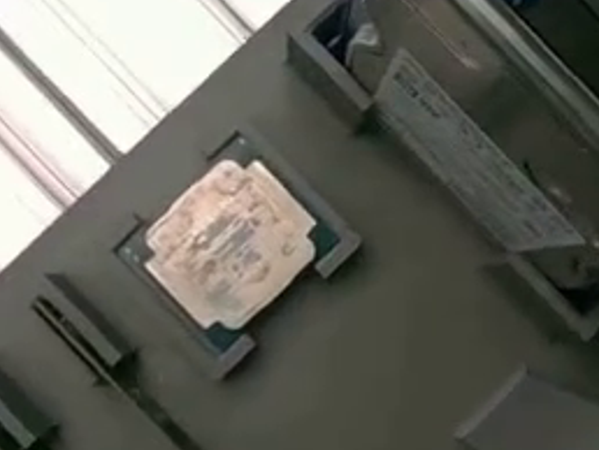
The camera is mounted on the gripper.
Say the depth of point x=477, y=221. Report lengths in cm.
Answer:
27.9 cm
What's the distance from my viewpoint to point x=200, y=182 in cm?
Answer:
28.8 cm
Length of the straight line joining point x=177, y=374 and point x=242, y=114 in cm?
Answer:
8.8 cm
Say whether point x=242, y=114 is located less than 60 cm from the camera that shot this. Yes or no?
Answer:
Yes
I'd like to know which is nearer the camera: point x=374, y=242 or point x=481, y=175.
Answer:
Point x=481, y=175
